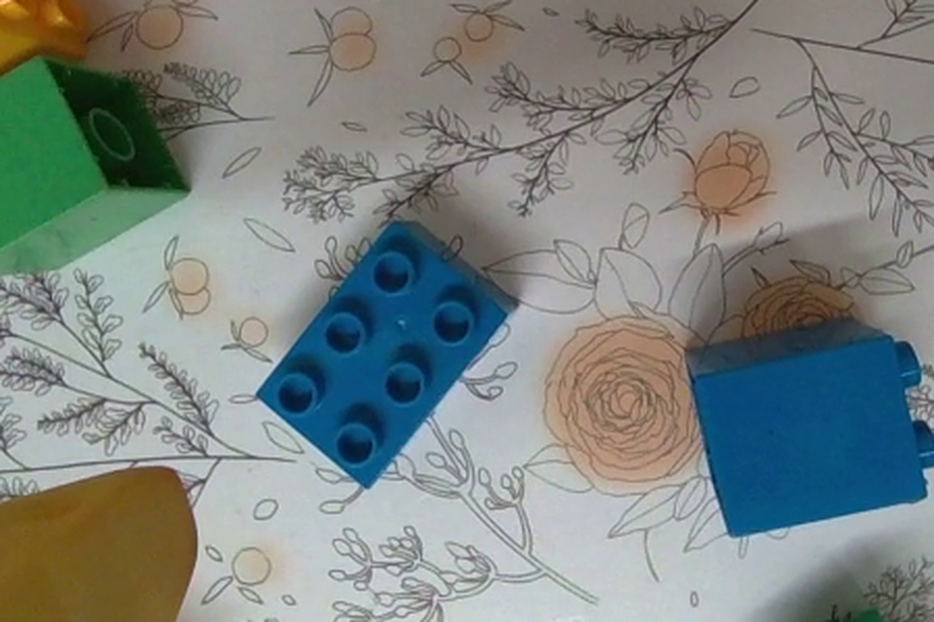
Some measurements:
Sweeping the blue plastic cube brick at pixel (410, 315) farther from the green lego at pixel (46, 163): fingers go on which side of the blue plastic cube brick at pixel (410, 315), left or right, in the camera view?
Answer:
left
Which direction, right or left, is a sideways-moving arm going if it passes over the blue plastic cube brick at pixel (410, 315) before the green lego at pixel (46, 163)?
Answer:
left
